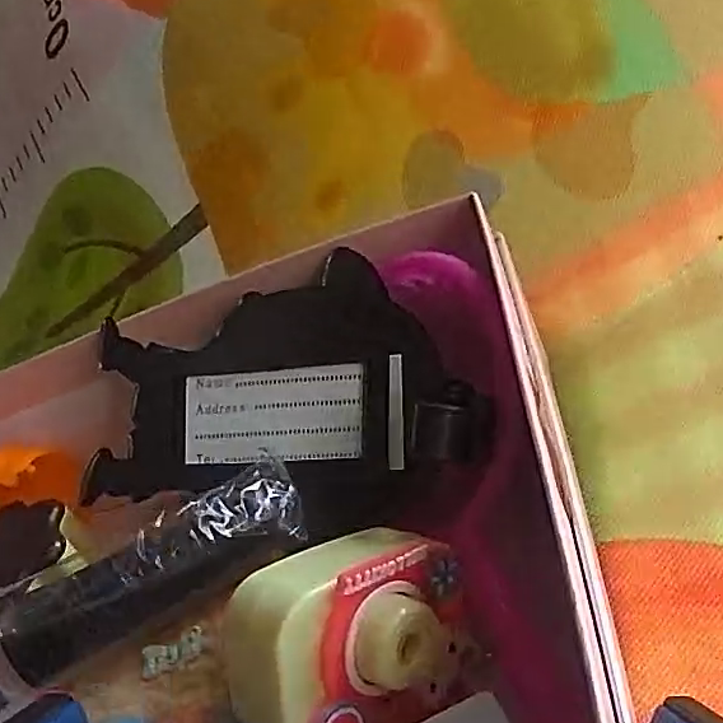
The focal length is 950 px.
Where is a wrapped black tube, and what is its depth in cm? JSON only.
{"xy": [144, 570], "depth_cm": 21.7}
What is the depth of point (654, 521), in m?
0.229
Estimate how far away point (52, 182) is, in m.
0.443
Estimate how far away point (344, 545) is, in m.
0.196
